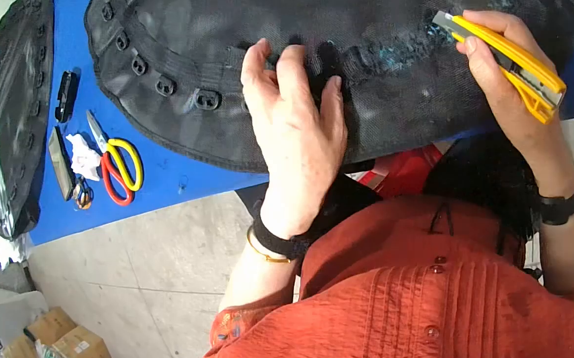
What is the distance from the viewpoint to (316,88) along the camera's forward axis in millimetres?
320

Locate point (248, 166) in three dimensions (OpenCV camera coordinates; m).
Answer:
(-0.048, -0.016, 0.371)

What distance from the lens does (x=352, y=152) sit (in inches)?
12.36

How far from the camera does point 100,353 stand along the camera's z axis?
86.37 inches

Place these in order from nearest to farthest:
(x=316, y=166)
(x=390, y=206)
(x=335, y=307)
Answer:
(x=335, y=307) → (x=316, y=166) → (x=390, y=206)

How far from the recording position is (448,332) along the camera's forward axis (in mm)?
184

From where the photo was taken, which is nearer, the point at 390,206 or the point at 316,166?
the point at 316,166

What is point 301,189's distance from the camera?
0.28 m

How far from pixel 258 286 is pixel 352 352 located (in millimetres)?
165

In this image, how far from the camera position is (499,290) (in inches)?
7.05

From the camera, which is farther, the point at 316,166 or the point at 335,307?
the point at 316,166

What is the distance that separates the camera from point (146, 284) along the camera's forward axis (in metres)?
1.65

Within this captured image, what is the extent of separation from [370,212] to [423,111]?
0.600 feet

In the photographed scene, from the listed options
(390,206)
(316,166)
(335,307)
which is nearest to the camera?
(335,307)

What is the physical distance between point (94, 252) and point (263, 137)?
92.18 inches

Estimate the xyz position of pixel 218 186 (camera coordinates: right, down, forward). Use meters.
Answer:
(-0.091, 0.009, 0.398)

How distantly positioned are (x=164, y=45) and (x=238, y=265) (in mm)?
332

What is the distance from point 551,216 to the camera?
0.718 feet

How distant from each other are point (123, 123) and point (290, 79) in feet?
1.11

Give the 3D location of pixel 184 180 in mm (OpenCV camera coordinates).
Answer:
(-148, 1, 417)

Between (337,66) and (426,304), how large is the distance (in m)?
0.25

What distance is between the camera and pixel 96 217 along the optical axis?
52.3 centimetres
